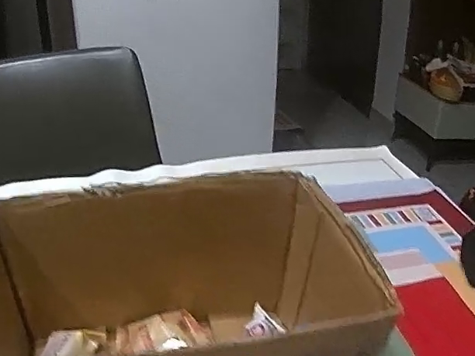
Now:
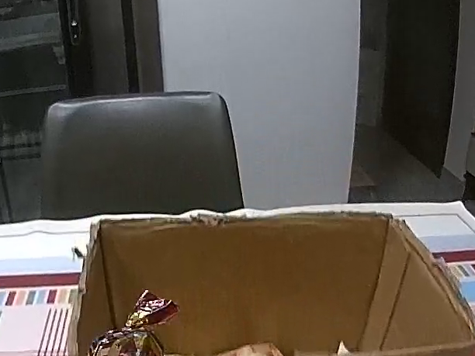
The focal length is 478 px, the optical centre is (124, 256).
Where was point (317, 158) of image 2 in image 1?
[238, 106]
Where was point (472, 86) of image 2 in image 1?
[399, 29]
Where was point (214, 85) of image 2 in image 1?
[126, 39]
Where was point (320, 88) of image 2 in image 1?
[238, 36]
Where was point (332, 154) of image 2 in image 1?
[254, 101]
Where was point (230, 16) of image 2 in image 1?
out of view
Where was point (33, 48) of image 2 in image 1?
out of view
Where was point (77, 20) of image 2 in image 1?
out of view
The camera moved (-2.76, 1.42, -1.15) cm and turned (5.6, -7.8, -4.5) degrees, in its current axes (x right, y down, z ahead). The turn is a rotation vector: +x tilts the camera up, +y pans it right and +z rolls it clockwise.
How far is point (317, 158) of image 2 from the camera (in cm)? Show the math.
Match in image 1: (238, 106)
Lens distortion: too large to triangulate
Depth by eye ~ 136.0 cm
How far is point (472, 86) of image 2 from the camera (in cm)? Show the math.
Match in image 1: (399, 29)
Lens distortion: too large to triangulate
Depth by eye ~ 190.1 cm
